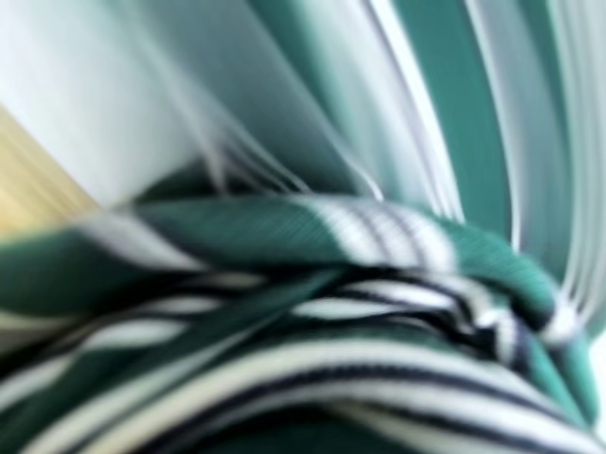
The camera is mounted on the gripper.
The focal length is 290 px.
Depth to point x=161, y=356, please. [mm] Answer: 74 millimetres
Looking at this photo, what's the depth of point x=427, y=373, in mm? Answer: 74 millimetres
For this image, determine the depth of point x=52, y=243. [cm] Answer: 8.0 centimetres
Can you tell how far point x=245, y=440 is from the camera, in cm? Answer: 6.4 centimetres
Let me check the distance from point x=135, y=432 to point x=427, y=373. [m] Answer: 0.071 metres
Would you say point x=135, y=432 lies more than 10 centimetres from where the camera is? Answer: no
